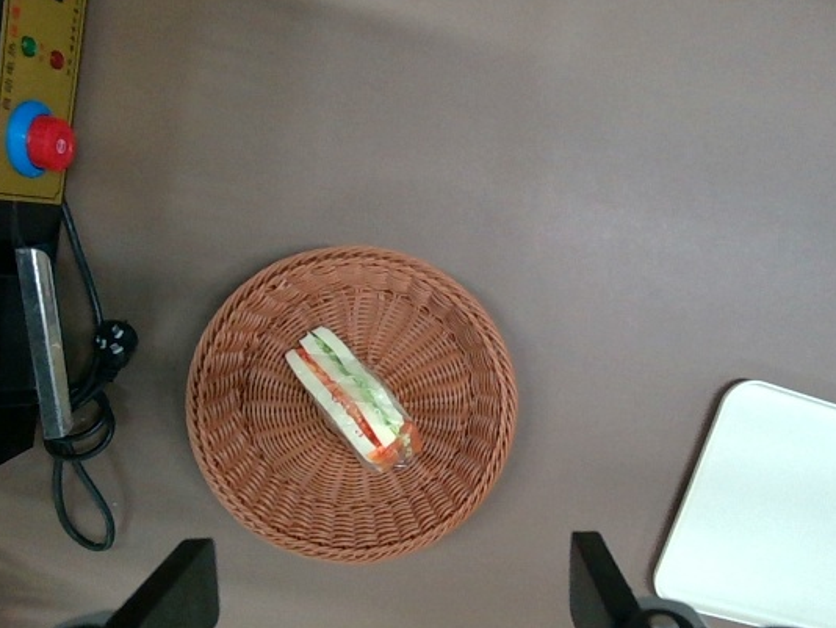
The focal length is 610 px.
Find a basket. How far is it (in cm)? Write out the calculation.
Position in the image: (251, 459)
Opposite edges: (185, 404), (515, 404)
Size in the image = 515 - 185 = 330 px
Real size: about 29.4 cm
Distance from the camera = focal length * real size / size in the image = 610 * 29.4 / 330 = 54.3 cm
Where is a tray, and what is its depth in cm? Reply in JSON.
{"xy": [821, 523], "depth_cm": 67.0}
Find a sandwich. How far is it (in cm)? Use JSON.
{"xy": [354, 398], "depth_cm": 50.7}
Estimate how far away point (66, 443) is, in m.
0.57
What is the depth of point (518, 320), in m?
0.60
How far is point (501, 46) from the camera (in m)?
0.56
